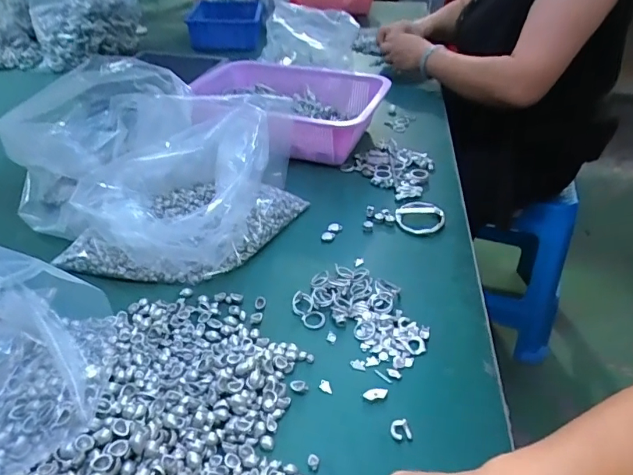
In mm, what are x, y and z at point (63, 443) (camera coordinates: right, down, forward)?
(-163, 133, 305)

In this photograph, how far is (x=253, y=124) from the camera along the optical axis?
0.569m

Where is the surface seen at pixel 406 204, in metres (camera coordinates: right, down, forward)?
(0.116, -0.042, 0.595)

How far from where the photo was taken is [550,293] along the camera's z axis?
3.830 feet

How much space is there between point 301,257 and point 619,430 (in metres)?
0.337

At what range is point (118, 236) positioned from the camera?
46.3 cm

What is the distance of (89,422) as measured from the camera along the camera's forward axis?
32.2 centimetres

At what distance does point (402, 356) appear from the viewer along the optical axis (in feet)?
1.341

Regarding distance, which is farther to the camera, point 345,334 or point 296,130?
point 296,130

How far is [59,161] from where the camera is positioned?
55.3 cm

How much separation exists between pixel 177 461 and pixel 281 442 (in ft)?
0.242

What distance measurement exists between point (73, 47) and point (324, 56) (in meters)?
0.559

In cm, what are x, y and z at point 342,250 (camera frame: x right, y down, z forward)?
(3.1, 1.4, 53.4)

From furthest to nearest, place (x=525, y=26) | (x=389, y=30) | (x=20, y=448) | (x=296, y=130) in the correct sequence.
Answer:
1. (x=389, y=30)
2. (x=525, y=26)
3. (x=296, y=130)
4. (x=20, y=448)

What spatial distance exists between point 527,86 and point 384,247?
0.468 metres

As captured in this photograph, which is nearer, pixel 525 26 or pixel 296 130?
pixel 296 130

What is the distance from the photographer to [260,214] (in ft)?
1.791

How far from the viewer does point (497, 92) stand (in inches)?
31.66

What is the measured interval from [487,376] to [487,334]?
0.156ft

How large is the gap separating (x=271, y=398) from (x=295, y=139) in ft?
1.273

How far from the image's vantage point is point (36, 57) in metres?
1.074

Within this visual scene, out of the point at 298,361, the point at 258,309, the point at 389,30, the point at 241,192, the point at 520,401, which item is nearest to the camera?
the point at 298,361

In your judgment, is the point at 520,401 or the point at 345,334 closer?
the point at 345,334
